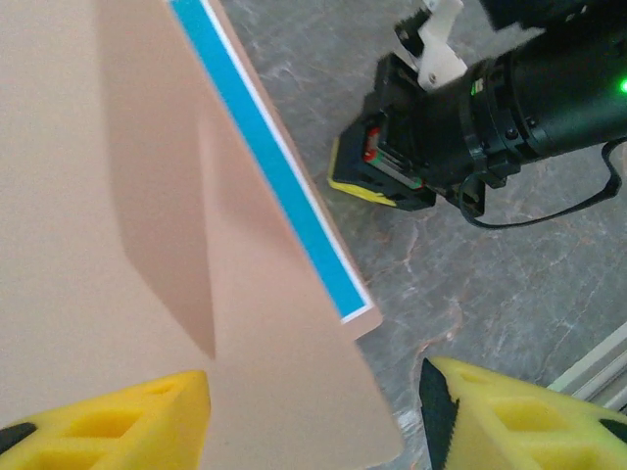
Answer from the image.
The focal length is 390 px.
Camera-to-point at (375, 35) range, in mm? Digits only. 362
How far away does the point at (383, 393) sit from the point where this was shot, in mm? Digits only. 272
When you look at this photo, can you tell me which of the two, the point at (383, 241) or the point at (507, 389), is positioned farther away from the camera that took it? point at (383, 241)
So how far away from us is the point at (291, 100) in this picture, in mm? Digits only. 319
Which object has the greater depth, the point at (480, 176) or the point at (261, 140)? point at (261, 140)
